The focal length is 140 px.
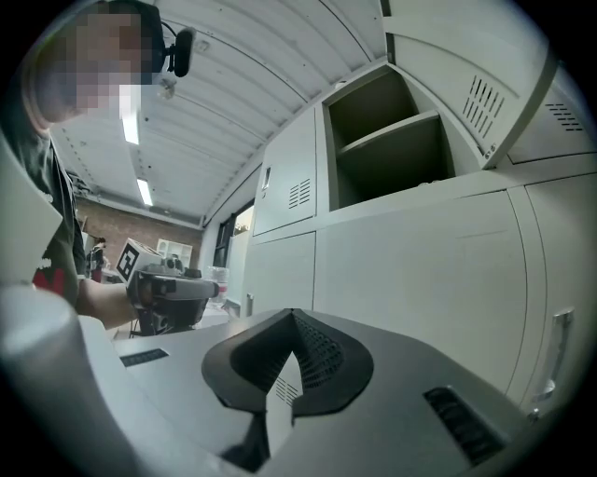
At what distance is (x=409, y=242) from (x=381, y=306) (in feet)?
0.28

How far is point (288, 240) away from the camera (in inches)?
12.34

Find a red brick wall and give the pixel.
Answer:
(113,219)

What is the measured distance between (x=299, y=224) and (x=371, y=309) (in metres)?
0.21

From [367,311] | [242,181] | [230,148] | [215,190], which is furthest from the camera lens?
[215,190]

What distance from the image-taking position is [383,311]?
0.484ft

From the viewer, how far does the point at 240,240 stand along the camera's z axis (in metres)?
2.79

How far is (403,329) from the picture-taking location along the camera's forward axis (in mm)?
125

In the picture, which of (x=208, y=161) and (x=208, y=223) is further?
(x=208, y=223)

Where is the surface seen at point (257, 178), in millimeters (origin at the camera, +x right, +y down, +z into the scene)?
(-621, -907, 2022)

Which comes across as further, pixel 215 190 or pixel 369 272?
pixel 215 190

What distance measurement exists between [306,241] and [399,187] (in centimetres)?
42.6

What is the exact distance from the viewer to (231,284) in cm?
275.4

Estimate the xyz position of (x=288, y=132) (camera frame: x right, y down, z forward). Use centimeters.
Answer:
(-3.7, -39.9, 46.3)

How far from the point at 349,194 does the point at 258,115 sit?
5.463ft

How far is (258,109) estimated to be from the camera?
3.932 feet

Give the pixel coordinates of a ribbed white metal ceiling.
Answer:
[233, 74]

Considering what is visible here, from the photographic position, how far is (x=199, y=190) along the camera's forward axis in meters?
2.64

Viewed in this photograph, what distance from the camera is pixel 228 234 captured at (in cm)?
323.2
